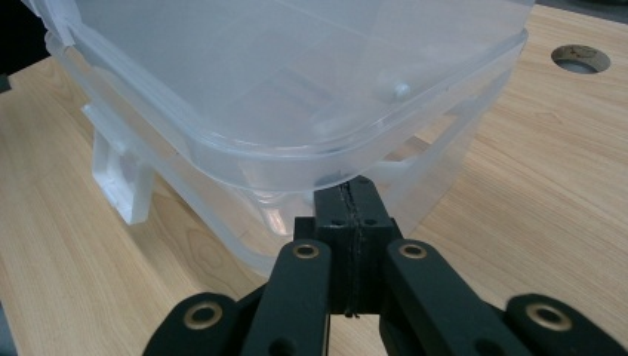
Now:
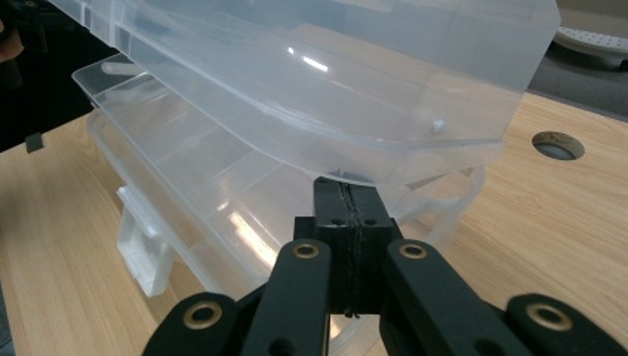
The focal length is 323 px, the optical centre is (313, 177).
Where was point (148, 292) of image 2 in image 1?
[129, 219]
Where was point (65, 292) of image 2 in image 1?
[47, 232]
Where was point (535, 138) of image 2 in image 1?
[554, 54]
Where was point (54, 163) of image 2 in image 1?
[24, 105]
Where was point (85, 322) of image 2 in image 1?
[70, 260]
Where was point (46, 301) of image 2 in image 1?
[27, 242]
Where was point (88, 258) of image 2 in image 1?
[69, 198]
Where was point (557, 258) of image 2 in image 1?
[580, 173]
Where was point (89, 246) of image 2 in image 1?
[69, 186]
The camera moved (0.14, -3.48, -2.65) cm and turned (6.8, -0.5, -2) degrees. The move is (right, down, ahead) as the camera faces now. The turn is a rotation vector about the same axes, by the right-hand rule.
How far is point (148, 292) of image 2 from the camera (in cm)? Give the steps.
Same point in image 1: (129, 219)
Lens distortion: small
With the camera's turn undone = (129, 219) rotated by (-6.8, 0.5, 2) degrees = (127, 252)
Disparity in y = 252 - 292 = -40 px
Pixels from centre = 252 - 177 = 75 px
Depth = (focal length · move down - pixels from centre · move ahead) / disparity = (323 · (-3.48) - 75 · (-2.65)) / (-40) = (-1124.04 - (-198.75)) / (-40) = -925.29 / (-40) = 23.1 cm
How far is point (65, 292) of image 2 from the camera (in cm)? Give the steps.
Same point in image 1: (47, 232)
Lens distortion: small
With the camera's turn undone = (47, 232) rotated by (-6.8, 0.5, 2) degrees = (42, 262)
Disparity in y = 262 - 292 = -30 px
Pixels from centre = 262 - 177 = 85 px
Depth = (focal length · move down - pixels from centre · move ahead) / disparity = (323 · (-3.48) - 85 · (-2.65)) / (-30) = (-1124.04 - (-225.25)) / (-30) = -898.79 / (-30) = 30.0 cm
